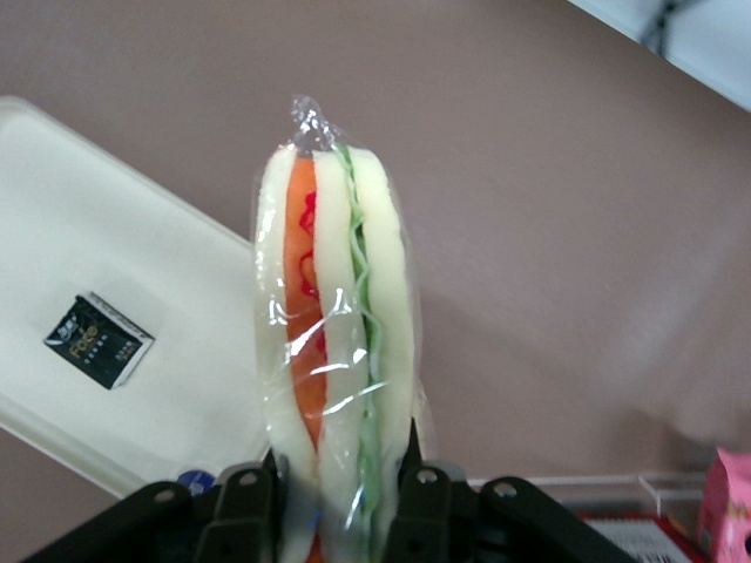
Using a heat-style depth colormap where near is light and far is dark, would the sandwich or the small black packet located at (99,339) be the lighter patch? Answer the small black packet located at (99,339) or the sandwich.
the sandwich
If they were matching objects, which would take up more pixels in this wrist-camera shot, the sandwich or the small black packet located at (99,339)?
the sandwich
If x runs from the photo's left edge rightward, is the small black packet located at (99,339)'s x minus the sandwich's x positive?
no
If the sandwich tows the small black packet located at (99,339) behind it, which way is the pair heading in the image, left or right?
right
